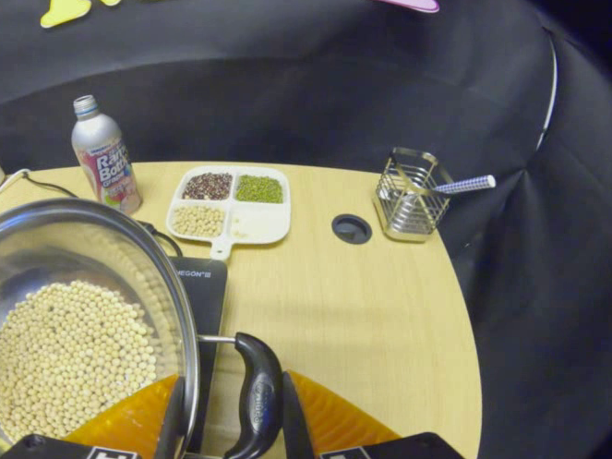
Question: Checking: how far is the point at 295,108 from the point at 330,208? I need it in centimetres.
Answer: 23.7 cm

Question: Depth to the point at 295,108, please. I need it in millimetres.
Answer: 507 mm

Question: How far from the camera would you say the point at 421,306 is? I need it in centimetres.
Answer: 32.7 cm

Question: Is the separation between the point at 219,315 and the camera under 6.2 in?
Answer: no

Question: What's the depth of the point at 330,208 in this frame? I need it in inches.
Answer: 16.6 in

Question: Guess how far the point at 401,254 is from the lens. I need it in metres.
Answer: 0.381 m

